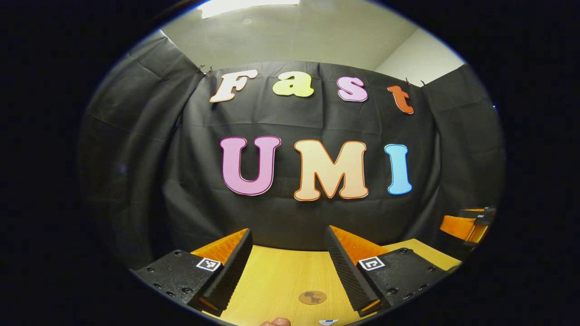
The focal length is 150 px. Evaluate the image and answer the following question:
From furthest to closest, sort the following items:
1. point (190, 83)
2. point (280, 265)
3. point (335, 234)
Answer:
point (190, 83)
point (280, 265)
point (335, 234)

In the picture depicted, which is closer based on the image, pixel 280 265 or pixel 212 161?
pixel 280 265

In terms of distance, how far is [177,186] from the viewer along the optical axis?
24.12 inches

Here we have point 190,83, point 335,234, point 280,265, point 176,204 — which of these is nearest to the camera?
point 335,234

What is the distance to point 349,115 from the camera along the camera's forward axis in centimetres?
66.3

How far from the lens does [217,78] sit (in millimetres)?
764

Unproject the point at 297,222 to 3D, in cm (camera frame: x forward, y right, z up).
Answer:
(61.1, 2.6, -29.0)

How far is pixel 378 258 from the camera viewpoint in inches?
2.42

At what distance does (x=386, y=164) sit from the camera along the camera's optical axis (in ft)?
1.986

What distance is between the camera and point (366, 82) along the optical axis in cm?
69.9

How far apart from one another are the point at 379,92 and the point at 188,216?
4.553 feet

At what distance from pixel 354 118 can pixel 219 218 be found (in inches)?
35.24

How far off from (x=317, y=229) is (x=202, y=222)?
59.5 cm

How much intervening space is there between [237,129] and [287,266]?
2.461 ft

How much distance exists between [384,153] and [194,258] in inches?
30.43

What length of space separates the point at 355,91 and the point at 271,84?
1.663 ft

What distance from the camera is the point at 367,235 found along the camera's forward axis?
0.576 metres

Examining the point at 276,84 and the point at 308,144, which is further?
the point at 276,84

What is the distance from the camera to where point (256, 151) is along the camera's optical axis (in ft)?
2.104

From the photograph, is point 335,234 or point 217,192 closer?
point 335,234

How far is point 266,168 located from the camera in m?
0.626

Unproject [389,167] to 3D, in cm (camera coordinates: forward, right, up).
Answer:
(60.4, 48.4, -1.2)

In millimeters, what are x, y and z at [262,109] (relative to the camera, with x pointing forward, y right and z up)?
(686, -150, 326)
